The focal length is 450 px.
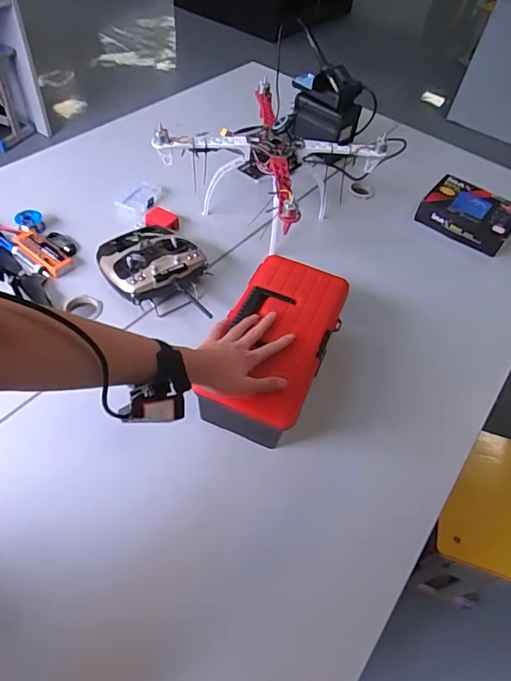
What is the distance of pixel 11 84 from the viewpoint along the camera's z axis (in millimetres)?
2175

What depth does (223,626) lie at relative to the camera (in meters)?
0.58

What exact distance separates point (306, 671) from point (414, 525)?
0.23m

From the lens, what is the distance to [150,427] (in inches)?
27.70

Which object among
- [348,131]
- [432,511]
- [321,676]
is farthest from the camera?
[348,131]

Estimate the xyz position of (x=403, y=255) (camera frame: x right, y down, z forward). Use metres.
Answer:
(0.340, -0.195, 1.040)

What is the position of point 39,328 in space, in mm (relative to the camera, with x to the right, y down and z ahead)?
(-180, -10, 377)

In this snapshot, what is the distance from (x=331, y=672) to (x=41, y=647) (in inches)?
13.64

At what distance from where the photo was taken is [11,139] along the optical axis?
7.459 feet

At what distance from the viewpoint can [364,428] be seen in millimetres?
737

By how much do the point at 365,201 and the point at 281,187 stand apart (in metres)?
0.38

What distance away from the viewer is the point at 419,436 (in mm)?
734

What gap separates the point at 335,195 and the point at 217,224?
323 millimetres

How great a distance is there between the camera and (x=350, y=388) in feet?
2.58

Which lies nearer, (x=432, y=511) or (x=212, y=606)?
(x=212, y=606)

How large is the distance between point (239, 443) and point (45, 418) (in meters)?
0.29

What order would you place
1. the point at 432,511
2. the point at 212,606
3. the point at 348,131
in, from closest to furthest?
the point at 212,606 < the point at 432,511 < the point at 348,131

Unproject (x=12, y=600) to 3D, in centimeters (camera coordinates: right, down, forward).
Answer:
(-30.4, 32.6, 56.8)

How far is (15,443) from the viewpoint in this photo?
0.67 meters

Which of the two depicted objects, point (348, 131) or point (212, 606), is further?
point (348, 131)

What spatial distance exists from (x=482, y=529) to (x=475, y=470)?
0.14 m

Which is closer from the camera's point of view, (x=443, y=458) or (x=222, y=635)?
(x=222, y=635)

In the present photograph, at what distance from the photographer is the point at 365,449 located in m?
0.71
